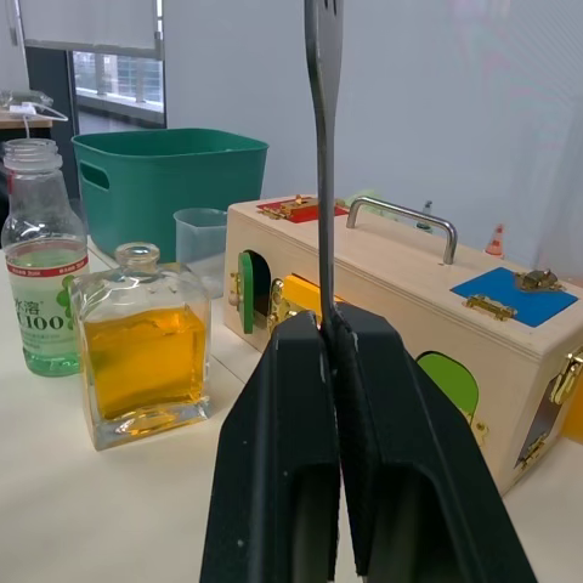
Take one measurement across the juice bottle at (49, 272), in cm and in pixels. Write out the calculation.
Physical span ≈ 19.2 cm
Edges: (24, 144), (70, 375)
Span in pixels = sqrt((70 - 24)^2 + (375 - 144)^2) = 236 px
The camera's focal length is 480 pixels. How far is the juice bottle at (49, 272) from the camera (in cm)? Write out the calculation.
Distance from the camera = focal length * physical span / span in pixels = 480 * 19.2 / 236 = 39.1 cm
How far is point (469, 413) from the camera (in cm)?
30.1
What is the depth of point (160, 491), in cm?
31.5
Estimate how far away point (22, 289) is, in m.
0.376
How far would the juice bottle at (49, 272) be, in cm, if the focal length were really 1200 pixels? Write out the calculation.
Distance from the camera = focal length * physical span / span in pixels = 1200 * 19.2 / 236 = 97.6 cm
